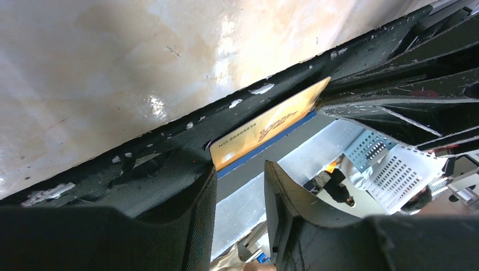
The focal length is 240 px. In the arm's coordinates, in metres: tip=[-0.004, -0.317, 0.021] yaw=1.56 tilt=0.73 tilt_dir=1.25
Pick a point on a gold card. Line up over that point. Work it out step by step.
Gold card: pixel (260, 130)
Where the gripper would land: (232, 154)
Offset right in the picture: about 0.022 m
Offset up in the picture: about 0.008 m
Picture right, in the arm's axes = (cos(yaw), sin(yaw)) = (cos(1.56), sin(1.56)) = (0.011, 1.000)
Picture up, in the arm's axes = (-sin(yaw), cos(yaw)) = (-1.000, 0.011)
Move = offset right * picture right + offset up * picture up = 0.022 * (0.011, 1.000) + 0.008 * (-1.000, 0.011) = (-0.008, 0.022) m
New position = tip + move = (-0.004, -0.317) + (-0.008, 0.022) = (-0.012, -0.295) m
Distance to move = sqrt((-0.008)^2 + 0.022^2) = 0.023 m
Lined up before the move (within 0.02 m)? 0.023 >= 0.02, so no
